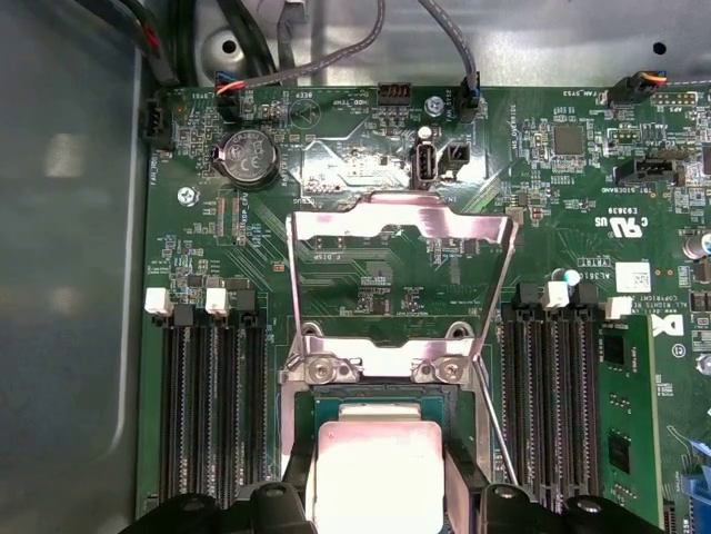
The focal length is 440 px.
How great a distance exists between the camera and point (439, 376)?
0.156 m

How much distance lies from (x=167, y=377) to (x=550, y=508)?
144 millimetres

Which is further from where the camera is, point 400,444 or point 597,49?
point 597,49

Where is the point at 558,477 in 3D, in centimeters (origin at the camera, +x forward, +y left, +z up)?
(15.6, -7.2, -7.3)

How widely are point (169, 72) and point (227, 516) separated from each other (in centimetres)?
14.9

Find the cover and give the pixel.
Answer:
(332, 223)

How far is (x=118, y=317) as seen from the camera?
0.501 feet

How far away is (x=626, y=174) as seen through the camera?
163mm

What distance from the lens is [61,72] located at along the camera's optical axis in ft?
0.405

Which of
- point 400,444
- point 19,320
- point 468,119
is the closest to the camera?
point 19,320

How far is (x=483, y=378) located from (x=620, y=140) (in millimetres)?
107

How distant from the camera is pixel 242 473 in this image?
15.7 cm

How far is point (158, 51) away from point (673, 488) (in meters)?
0.245

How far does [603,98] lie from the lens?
0.561 feet

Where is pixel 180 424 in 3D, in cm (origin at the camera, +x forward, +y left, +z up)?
(15.8, 6.4, -5.5)

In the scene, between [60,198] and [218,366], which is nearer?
[60,198]

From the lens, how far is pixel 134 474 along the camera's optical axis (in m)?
0.159

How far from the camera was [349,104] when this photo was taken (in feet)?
0.561
